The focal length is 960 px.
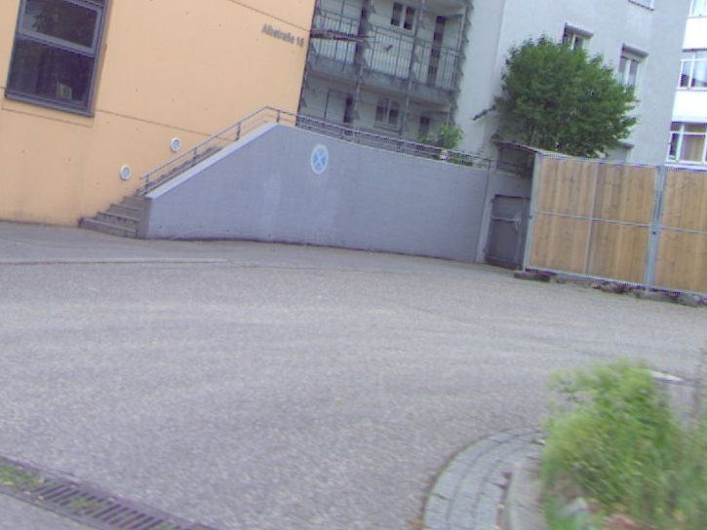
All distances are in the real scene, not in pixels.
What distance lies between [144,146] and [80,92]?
5.87 feet

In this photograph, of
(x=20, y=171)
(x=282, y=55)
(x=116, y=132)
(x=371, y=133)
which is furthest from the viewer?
(x=371, y=133)

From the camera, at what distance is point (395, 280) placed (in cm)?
1469

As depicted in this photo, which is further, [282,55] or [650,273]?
[282,55]

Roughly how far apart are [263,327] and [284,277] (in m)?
4.23

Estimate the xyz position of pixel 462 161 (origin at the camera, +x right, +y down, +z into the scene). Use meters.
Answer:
(2.70, -2.58, 25.53)

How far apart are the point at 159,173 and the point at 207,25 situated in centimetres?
305

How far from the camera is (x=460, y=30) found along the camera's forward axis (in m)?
28.3

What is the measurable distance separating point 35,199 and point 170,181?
2991mm

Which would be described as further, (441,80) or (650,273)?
(441,80)

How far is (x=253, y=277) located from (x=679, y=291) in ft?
27.0

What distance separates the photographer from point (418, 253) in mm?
21526

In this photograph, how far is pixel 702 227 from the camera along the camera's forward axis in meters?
17.3

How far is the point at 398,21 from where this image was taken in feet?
97.1

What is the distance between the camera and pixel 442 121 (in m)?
28.6

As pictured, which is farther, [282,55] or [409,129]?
[409,129]

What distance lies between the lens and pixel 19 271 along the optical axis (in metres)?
10.1

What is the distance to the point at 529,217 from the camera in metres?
21.3

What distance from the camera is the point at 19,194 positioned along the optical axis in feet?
50.6

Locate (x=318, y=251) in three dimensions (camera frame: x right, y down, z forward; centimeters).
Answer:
(-70, -24, 1853)

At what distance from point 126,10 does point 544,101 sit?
1226 centimetres

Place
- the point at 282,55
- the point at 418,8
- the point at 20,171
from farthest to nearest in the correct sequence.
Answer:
the point at 418,8, the point at 282,55, the point at 20,171

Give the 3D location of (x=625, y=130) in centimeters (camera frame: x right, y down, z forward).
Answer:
(674, -336, 2610)
